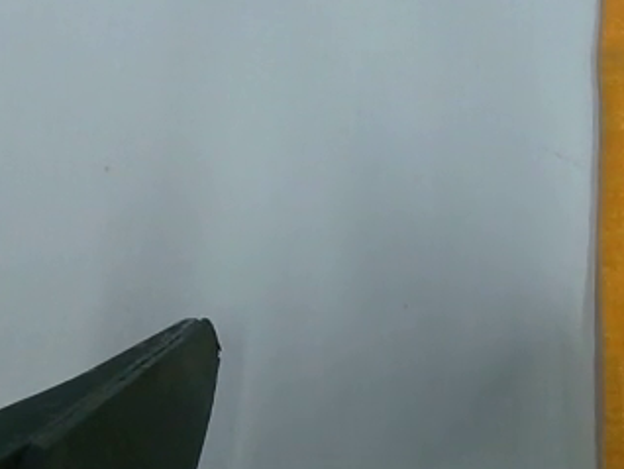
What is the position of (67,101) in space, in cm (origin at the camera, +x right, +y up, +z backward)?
(-6.5, 3.6, -21.9)

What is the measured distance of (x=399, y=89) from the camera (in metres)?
0.20

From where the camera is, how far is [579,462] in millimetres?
162

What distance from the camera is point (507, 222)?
0.18 m

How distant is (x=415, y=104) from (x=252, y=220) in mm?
52

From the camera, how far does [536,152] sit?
0.19 m

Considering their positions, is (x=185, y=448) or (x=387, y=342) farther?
(x=387, y=342)

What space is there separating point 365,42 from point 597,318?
0.10 metres

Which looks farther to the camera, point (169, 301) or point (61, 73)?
point (61, 73)

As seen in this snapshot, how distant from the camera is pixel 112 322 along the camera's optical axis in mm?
193

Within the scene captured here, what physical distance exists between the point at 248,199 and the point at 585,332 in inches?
3.54

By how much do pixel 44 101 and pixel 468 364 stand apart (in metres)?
0.14

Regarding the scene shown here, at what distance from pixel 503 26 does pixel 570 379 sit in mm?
99

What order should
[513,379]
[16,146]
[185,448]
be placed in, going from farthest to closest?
1. [16,146]
2. [513,379]
3. [185,448]

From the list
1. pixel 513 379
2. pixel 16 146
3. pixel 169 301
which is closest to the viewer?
pixel 513 379

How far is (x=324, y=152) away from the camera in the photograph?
7.90 inches

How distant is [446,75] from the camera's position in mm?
203

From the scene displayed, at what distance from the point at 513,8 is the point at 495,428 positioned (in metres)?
0.12

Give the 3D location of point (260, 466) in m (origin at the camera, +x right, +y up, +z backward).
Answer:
(-0.011, -0.052, -0.174)

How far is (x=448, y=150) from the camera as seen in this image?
0.640 ft

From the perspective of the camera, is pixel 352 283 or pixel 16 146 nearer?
pixel 352 283

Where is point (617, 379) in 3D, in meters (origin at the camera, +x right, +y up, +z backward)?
(0.069, -0.033, -0.165)

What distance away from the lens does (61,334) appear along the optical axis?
194 mm
